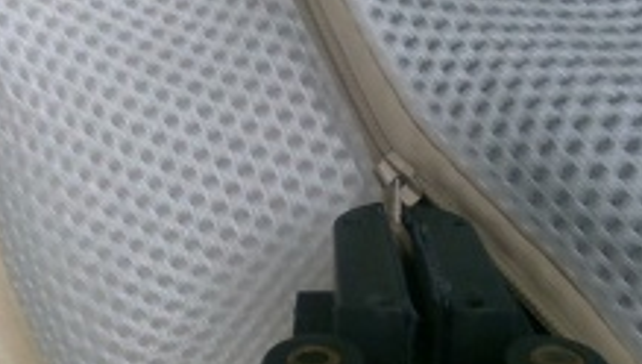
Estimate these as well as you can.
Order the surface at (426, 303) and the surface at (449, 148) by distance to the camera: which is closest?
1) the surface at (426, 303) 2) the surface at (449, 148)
1

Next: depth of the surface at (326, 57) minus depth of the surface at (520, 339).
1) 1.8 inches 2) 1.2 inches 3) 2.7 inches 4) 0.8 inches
1

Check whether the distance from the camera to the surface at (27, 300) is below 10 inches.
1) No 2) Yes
2

